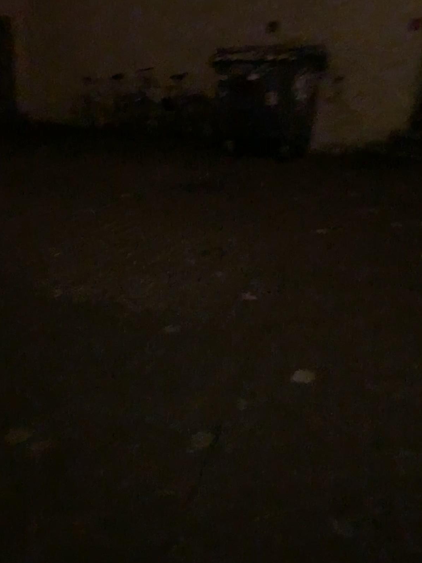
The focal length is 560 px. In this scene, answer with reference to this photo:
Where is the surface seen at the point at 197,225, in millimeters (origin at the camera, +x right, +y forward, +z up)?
(-116, 4914, 484)

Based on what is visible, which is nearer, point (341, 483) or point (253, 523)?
point (253, 523)

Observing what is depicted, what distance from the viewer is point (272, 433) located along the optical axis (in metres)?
2.15

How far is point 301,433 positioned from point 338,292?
1.64m

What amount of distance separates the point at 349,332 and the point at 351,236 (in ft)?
5.82

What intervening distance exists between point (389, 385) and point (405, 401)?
0.46 feet

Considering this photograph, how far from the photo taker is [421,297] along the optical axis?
362cm

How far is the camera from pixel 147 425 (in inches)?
85.2

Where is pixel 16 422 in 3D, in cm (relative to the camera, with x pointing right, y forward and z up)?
(-75, 214, -54)

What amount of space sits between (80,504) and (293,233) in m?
3.36

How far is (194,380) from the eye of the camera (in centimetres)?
251

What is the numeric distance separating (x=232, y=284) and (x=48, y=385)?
5.22 feet

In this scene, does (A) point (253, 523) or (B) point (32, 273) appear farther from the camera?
(B) point (32, 273)

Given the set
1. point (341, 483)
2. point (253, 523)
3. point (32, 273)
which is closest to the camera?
point (253, 523)

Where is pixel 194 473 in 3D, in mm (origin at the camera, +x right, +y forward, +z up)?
(-55, 1925, -656)

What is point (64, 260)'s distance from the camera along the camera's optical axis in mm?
3989

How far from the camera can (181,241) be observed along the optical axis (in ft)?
14.8

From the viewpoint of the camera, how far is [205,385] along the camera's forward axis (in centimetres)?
247

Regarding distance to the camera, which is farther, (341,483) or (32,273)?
(32,273)

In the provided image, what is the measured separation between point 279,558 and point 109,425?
83 cm

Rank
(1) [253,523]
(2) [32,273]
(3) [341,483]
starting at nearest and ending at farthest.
(1) [253,523], (3) [341,483], (2) [32,273]

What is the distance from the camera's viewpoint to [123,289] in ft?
11.6

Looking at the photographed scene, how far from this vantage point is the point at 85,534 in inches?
65.5
